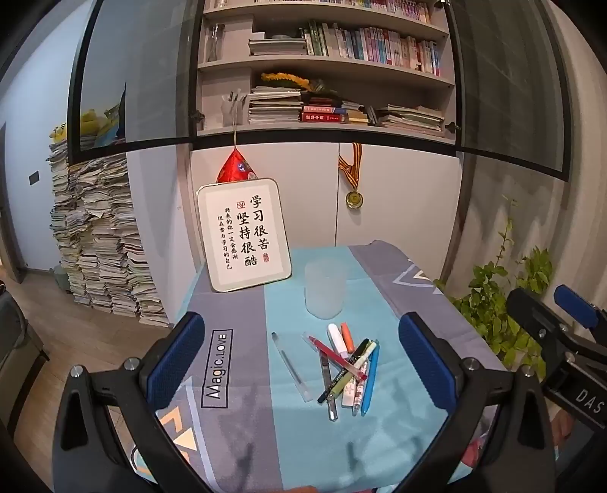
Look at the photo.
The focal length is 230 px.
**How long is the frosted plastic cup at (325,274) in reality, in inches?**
4.5in

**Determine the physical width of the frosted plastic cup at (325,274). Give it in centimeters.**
7.4cm

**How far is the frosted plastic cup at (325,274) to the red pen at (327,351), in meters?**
0.139m

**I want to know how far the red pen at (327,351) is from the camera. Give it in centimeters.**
33.3cm

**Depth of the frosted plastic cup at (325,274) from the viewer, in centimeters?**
41.5cm

